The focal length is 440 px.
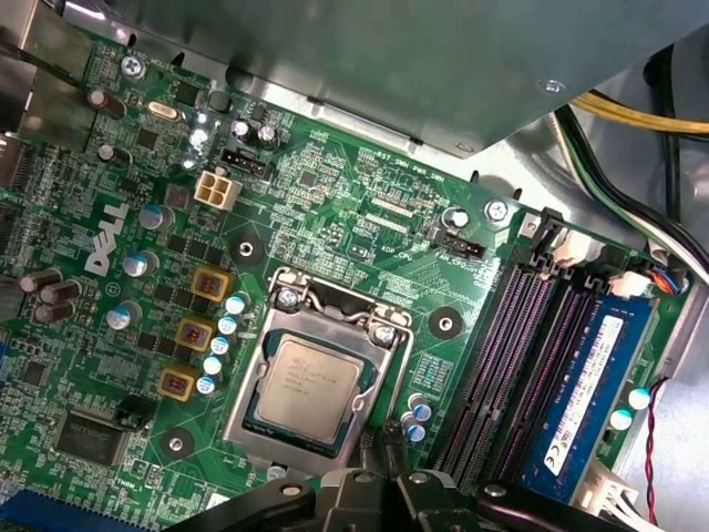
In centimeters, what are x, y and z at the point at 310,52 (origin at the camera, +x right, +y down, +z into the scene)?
(-1.2, -5.8, 11.6)

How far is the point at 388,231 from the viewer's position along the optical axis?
0.153 metres

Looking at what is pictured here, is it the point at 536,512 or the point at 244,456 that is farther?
the point at 244,456

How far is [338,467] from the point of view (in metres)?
0.154

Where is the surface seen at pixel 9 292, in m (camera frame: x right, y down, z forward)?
(-0.113, 0.007, 0.141)

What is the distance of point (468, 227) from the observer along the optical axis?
154mm

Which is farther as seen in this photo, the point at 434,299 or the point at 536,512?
the point at 434,299

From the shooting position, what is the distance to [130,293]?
0.152 meters

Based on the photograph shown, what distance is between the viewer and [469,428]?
0.155 metres

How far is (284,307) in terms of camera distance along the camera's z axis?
15.2cm

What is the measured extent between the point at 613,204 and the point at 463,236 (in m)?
0.052

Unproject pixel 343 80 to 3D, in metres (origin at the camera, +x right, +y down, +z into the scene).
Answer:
(-0.003, -0.056, 0.127)

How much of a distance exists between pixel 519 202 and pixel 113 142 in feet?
0.476

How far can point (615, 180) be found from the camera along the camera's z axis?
164mm

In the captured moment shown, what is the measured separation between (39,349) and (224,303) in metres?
0.068

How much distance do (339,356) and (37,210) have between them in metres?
0.115

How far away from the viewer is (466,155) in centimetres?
15.5

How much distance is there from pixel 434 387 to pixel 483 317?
0.031 meters

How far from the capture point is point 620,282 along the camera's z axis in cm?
13.9

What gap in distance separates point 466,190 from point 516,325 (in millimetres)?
51

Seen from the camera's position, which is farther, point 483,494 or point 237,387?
point 237,387
